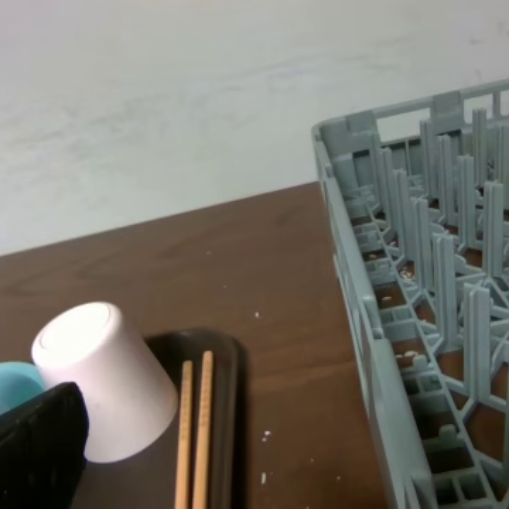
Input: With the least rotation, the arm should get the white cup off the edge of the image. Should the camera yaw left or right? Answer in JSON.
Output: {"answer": "right"}
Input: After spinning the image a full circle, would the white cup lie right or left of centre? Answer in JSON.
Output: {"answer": "left"}
